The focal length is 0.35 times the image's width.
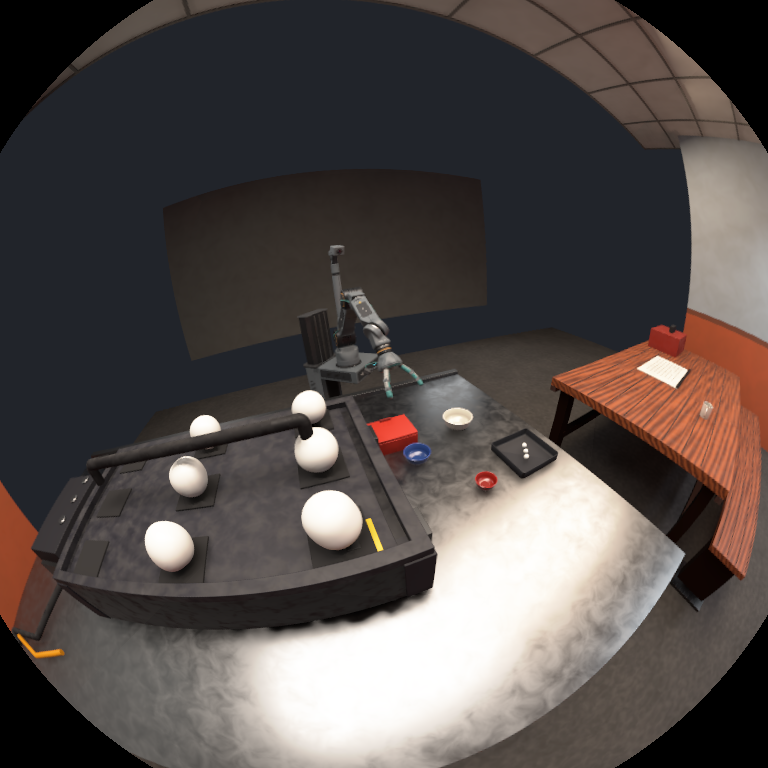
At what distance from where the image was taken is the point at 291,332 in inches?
259.45

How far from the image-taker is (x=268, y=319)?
20.525 feet

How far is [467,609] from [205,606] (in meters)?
0.589

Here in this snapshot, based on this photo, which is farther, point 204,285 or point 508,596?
point 204,285

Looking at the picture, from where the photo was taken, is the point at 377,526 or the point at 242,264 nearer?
the point at 377,526

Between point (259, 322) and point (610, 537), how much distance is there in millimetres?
7145

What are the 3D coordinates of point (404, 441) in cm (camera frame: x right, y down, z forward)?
(8.0, 22.4, 103.3)

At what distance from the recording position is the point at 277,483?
649 millimetres

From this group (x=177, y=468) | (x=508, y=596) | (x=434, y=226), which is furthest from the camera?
(x=434, y=226)

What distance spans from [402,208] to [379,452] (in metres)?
7.309

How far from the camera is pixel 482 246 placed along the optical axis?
728.3 centimetres

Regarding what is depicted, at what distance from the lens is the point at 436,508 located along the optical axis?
2.536ft

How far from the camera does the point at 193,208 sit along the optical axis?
14.504 ft

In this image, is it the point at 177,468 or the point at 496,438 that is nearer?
the point at 177,468

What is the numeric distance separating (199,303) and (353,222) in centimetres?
438.7

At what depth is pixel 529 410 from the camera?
2.664 meters

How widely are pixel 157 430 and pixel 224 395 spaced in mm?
1237

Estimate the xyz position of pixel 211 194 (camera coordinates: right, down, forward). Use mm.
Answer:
(-4175, -4587, 4448)

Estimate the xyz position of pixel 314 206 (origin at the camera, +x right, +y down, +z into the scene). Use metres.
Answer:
(-1.702, -4.346, 5.478)

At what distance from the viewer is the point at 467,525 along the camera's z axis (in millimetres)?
697

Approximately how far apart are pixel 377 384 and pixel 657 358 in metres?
3.445

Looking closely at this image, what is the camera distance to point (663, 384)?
1.334 meters

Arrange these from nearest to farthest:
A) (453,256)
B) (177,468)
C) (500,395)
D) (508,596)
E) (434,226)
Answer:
(508,596), (177,468), (500,395), (434,226), (453,256)
